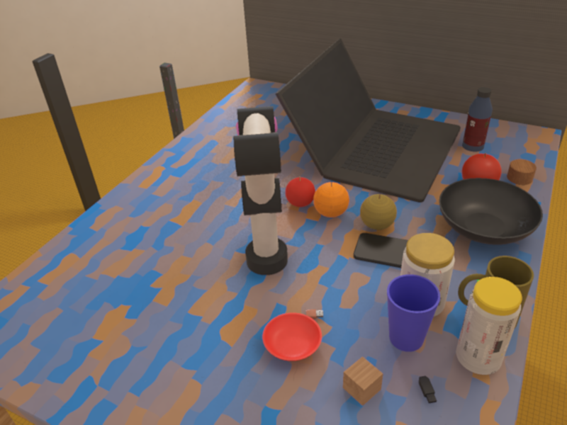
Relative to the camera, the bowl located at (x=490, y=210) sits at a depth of 1097 millimetres.
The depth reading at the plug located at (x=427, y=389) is 773 millimetres.
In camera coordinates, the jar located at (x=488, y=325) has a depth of 727 millimetres.
